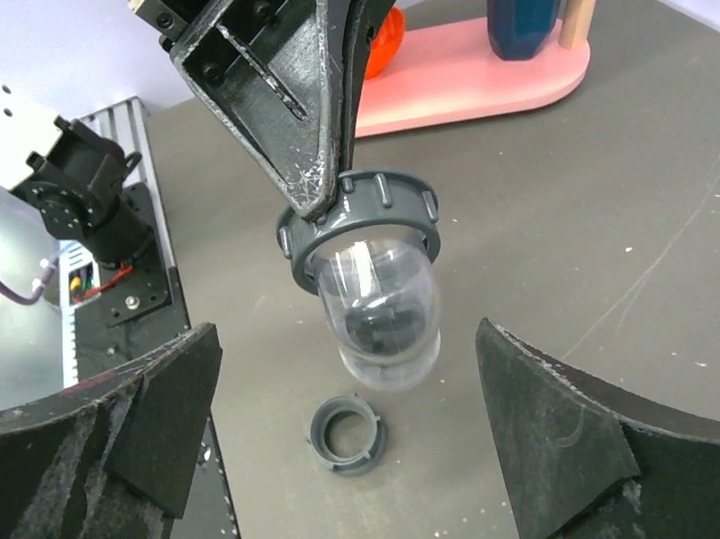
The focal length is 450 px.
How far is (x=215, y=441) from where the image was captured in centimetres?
37.5

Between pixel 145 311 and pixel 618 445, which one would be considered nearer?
pixel 618 445

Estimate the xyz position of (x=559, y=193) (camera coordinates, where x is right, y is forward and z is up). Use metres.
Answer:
(0.203, 0.453, 0.077)

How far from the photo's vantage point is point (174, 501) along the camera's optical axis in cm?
11.1

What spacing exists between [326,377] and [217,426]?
0.334ft

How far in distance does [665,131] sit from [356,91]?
451 mm

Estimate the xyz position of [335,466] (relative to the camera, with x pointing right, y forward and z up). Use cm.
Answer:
(-1.8, 33.0, -14.6)

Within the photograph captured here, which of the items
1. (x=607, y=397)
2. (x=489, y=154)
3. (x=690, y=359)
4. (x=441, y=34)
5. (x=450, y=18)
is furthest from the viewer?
(x=450, y=18)

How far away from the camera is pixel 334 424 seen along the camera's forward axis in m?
0.366

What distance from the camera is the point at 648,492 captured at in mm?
63

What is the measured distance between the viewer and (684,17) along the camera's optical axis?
0.570 m

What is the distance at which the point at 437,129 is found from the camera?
1.753 ft

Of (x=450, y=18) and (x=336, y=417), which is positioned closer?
(x=336, y=417)

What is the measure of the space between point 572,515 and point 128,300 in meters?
0.464

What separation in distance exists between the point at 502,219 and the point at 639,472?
1.322ft

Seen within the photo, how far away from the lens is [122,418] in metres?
0.085

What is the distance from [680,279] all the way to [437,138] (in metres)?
0.286

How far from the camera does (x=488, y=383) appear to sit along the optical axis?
0.455 ft

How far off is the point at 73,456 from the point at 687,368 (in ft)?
1.332

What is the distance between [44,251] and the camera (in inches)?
21.17

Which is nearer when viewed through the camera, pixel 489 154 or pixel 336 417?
pixel 336 417

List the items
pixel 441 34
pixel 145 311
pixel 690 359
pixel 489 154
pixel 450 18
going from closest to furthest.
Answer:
pixel 690 359
pixel 145 311
pixel 489 154
pixel 441 34
pixel 450 18

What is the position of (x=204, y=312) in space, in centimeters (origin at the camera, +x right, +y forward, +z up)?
(-15.7, 45.0, -4.3)
